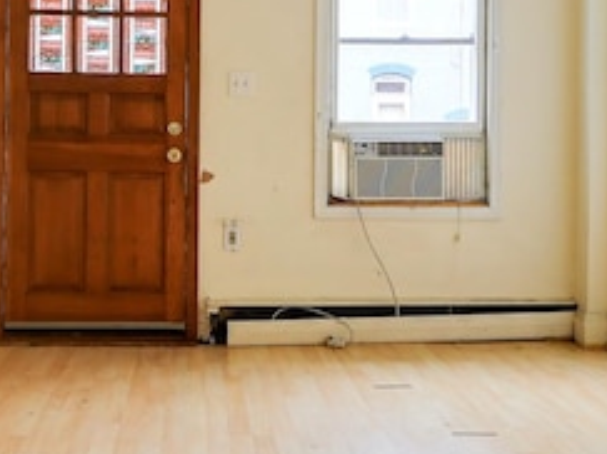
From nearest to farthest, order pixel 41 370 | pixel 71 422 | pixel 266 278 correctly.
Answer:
1. pixel 71 422
2. pixel 41 370
3. pixel 266 278

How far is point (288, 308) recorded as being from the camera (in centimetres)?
407

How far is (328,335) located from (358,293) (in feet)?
0.87

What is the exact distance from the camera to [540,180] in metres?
4.27

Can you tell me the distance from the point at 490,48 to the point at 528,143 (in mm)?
517

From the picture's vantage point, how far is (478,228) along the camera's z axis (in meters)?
4.24

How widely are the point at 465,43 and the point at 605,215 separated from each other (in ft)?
3.53

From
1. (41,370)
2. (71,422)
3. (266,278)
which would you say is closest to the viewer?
(71,422)

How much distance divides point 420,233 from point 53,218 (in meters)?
1.85

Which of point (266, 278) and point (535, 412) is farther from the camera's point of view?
point (266, 278)

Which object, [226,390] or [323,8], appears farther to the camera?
[323,8]

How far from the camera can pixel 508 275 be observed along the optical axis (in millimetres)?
4295

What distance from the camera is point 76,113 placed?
3.80 meters

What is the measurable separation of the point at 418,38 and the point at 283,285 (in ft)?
4.72

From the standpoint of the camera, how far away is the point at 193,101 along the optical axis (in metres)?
3.89

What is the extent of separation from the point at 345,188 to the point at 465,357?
967mm

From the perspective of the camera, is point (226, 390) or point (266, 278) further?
point (266, 278)

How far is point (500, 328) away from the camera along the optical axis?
14.0 ft

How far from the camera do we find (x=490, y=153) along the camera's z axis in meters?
4.20

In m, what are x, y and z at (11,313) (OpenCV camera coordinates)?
(-1.47, 0.43, 3.85)

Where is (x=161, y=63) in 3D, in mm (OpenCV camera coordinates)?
(-717, -822, 3841)

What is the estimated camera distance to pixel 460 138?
4200 mm

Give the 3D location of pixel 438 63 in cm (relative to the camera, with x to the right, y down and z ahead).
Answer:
(67, -85, 415)
